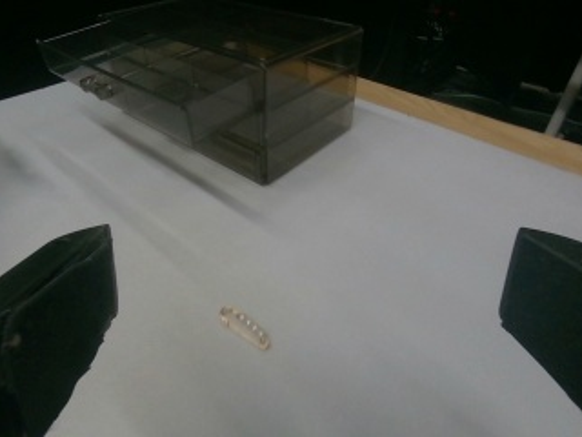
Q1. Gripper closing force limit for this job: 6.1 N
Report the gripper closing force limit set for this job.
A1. 6.1 N

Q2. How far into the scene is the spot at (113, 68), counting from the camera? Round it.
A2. roughly 41 cm

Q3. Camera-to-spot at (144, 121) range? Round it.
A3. roughly 30 cm

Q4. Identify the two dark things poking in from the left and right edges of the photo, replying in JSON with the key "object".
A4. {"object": "gripper fingers"}

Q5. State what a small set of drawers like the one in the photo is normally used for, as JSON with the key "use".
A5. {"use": "storing and organizing small items"}

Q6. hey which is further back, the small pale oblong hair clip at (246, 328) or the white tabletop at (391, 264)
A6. the white tabletop

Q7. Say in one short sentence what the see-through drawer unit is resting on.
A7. The see-through drawer unit is resting on a white tabletop.

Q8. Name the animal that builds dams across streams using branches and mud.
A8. The beaver

